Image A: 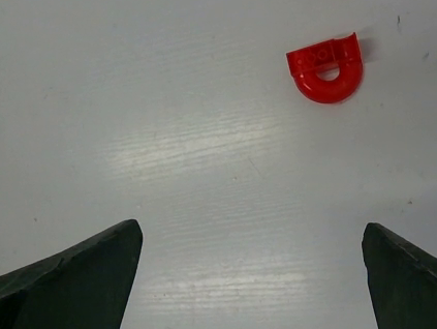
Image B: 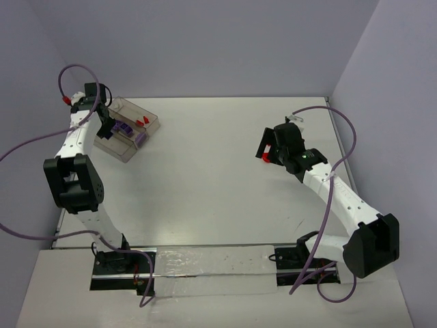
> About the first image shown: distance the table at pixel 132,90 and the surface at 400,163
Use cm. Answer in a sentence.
I get 21.6 cm.
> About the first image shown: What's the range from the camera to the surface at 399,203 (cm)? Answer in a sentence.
It's roughly 27.1 cm from the lens.
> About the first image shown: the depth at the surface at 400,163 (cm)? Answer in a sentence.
The depth is 27.0 cm.
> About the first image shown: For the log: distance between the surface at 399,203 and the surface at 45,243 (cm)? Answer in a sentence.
They're about 30.6 cm apart.
